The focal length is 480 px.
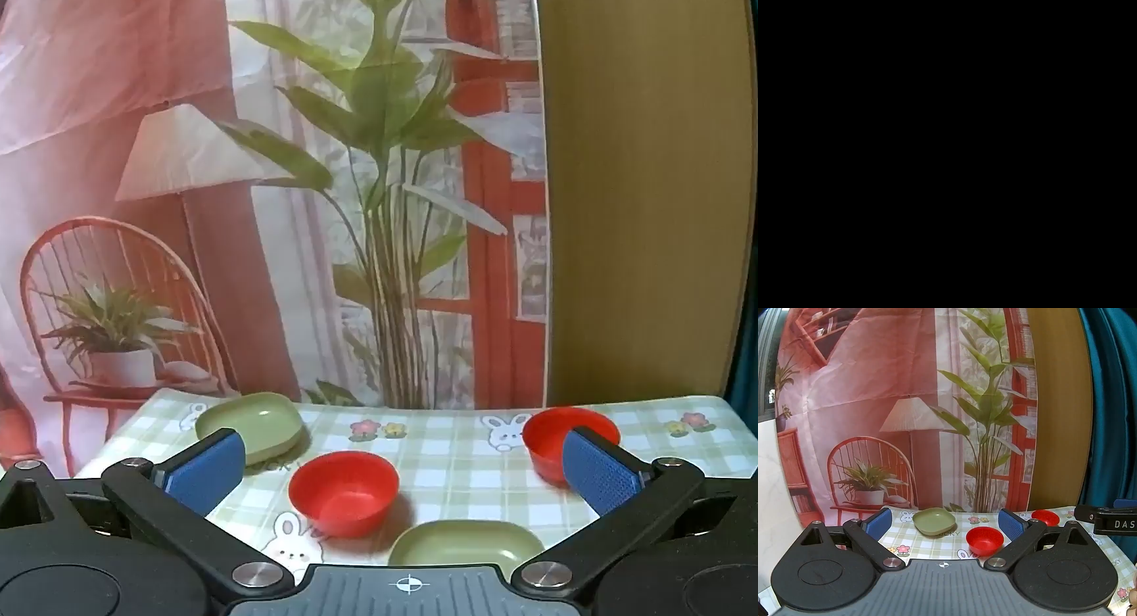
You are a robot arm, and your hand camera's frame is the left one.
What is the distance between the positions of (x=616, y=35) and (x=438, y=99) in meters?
0.25

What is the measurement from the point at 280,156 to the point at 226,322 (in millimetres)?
278

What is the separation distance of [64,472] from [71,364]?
0.27 m

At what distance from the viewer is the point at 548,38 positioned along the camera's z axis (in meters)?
0.52

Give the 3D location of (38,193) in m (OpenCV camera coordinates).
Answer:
(-0.565, -0.191, 0.657)

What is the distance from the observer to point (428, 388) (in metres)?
0.74

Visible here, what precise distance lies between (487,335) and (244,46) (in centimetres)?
51.3

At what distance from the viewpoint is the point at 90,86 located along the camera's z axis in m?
0.58

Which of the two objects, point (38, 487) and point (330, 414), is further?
point (330, 414)

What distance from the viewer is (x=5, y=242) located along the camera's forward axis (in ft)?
2.29

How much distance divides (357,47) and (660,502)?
601mm

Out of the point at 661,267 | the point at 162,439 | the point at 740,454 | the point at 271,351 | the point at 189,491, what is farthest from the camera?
the point at 271,351

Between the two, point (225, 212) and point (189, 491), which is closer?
point (189, 491)

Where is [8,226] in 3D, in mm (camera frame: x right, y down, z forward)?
(-660, -146, 685)

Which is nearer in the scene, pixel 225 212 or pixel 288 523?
pixel 288 523

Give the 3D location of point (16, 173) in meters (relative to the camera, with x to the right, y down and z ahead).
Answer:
(-0.617, -0.230, 0.644)

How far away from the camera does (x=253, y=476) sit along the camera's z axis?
584 millimetres

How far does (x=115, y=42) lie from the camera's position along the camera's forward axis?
21.91 inches

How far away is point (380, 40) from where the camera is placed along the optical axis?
54.1 cm

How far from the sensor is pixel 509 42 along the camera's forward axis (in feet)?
1.72

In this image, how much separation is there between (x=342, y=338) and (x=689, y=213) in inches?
20.87

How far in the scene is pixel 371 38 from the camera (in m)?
0.54

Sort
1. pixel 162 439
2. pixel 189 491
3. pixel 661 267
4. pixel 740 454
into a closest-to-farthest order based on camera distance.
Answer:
pixel 189 491, pixel 740 454, pixel 661 267, pixel 162 439
